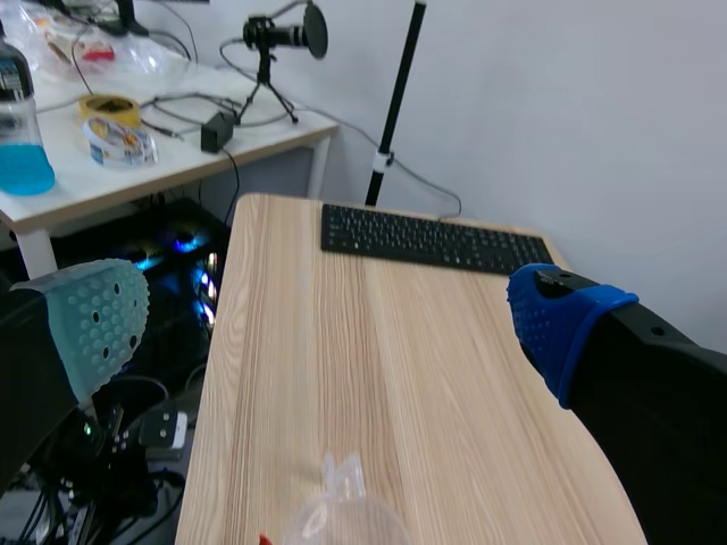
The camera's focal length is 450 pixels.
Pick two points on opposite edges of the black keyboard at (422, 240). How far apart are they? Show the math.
Real size ≈ 40.6 cm
Edge pixels: (321, 227), (551, 258)
Apparent size = √((551 − 321)² + (258 − 227)²) = 232 px
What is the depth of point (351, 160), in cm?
106.7
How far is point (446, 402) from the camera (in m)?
0.519
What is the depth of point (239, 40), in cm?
104.0
